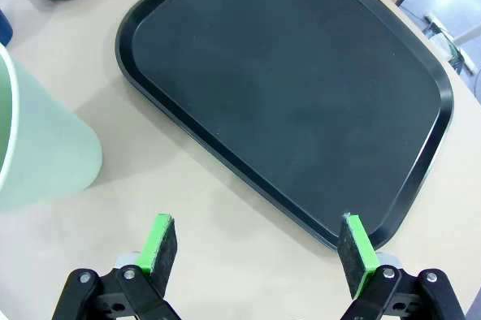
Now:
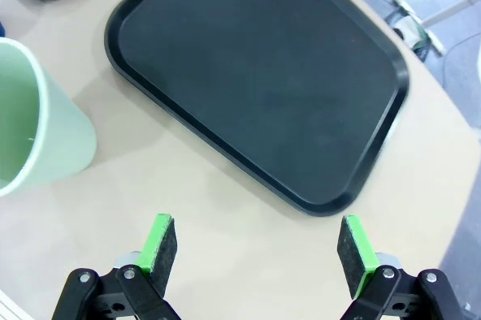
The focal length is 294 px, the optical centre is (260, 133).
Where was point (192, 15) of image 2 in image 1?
[215, 20]
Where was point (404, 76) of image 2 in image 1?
[447, 96]
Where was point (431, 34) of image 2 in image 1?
[463, 52]
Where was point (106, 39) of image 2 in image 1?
[118, 44]
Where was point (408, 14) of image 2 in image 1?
[440, 31]
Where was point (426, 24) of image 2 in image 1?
[458, 42]
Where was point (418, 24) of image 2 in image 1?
[450, 42]
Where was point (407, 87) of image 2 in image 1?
[451, 108]
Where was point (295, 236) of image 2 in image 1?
[322, 274]
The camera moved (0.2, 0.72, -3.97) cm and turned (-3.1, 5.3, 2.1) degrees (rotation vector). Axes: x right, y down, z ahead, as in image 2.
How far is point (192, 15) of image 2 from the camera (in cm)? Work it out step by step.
Match in image 1: (215, 20)
Lens distortion: too large to triangulate
Estimated depth ≈ 30.3 cm
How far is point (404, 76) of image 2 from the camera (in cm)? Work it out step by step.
Match in image 1: (447, 96)
Lens distortion: too large to triangulate
Estimated depth ≈ 38.0 cm
